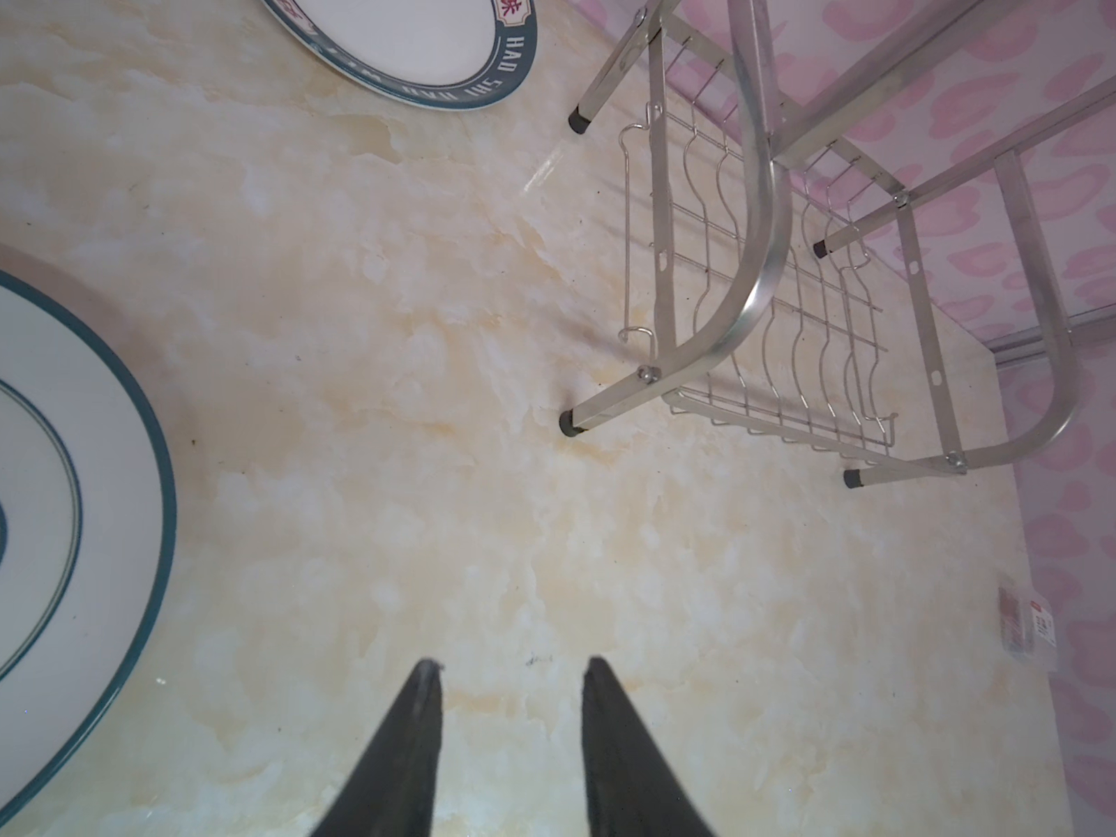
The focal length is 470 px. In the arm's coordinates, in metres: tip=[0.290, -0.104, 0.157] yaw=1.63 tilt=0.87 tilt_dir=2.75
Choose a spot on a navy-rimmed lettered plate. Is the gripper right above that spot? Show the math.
Navy-rimmed lettered plate: at (12, 455)
Going straight down, the gripper lands at: (356, 621)
Offset right in the picture ~ -0.134 m
Offset up in the picture ~ 0.061 m
Picture right, in the arm's axes = (cos(yaw), sin(yaw)) = (cos(1.63), sin(1.63)) = (-0.059, 0.998)
Picture up, in the arm's axes = (-sin(yaw), cos(yaw)) = (-0.998, -0.059)
Move = offset right * picture right + offset up * picture up = -0.134 * (-0.059, 0.998) + 0.061 * (-0.998, -0.059) = (-0.053, -0.137) m
New position = tip + move = (0.290, -0.104) + (-0.053, -0.137) = (0.237, -0.241) m
Distance to move = sqrt((-0.053)**2 + (-0.137)**2) = 0.147 m
Lined up (within 0.02 m)? 0.147 >= 0.02, so no
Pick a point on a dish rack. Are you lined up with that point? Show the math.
Dish rack: at (775, 274)
Going straight down, the gripper lands at: (356, 621)
Offset right in the picture ~ 0.118 m
Offset up in the picture ~ 0.124 m
Picture right, in the arm's axes = (cos(yaw), sin(yaw)) = (cos(1.63), sin(1.63)) = (-0.059, 0.998)
Picture up, in the arm's axes = (-sin(yaw), cos(yaw)) = (-0.998, -0.059)
Move = offset right * picture right + offset up * picture up = 0.118 * (-0.059, 0.998) + 0.124 * (-0.998, -0.059) = (-0.131, 0.110) m
New position = tip + move = (0.290, -0.104) + (-0.131, 0.110) = (0.159, 0.006) m
Distance to move = sqrt((-0.131)**2 + 0.110**2) = 0.171 m
Lined up (within 0.02 m)? 0.171 >= 0.02, so no
